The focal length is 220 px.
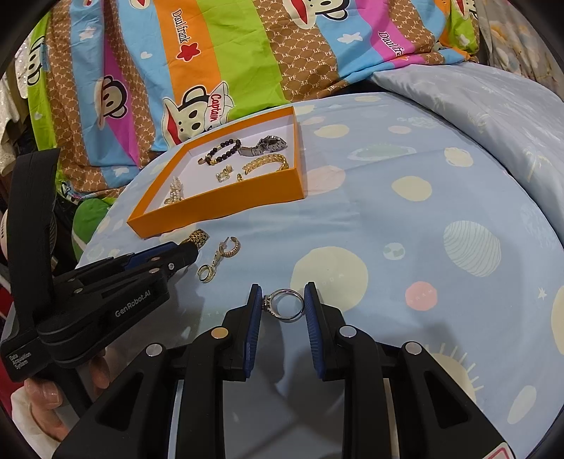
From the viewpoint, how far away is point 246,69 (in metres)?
0.415

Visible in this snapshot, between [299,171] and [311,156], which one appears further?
[311,156]

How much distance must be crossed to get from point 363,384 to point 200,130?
1.859ft

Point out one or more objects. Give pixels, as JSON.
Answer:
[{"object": "silver ring", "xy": [286, 303]}]

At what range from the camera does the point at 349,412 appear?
42 mm

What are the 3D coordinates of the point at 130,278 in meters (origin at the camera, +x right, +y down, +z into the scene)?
(-0.083, 0.022, 0.097)

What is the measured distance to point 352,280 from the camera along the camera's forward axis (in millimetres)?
124

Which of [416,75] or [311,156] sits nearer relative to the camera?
[311,156]

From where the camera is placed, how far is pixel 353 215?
6.11 inches

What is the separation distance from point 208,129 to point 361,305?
0.512m

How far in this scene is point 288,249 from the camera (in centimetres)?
15.3

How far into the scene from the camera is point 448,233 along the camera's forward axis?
11.8 cm

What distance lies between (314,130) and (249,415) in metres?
0.316

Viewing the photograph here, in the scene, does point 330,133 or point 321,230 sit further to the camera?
point 330,133

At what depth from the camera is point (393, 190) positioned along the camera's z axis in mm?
159

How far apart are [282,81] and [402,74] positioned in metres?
0.269

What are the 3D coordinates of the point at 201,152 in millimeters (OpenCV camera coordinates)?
(-148, -153, 354)

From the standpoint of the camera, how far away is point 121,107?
494mm
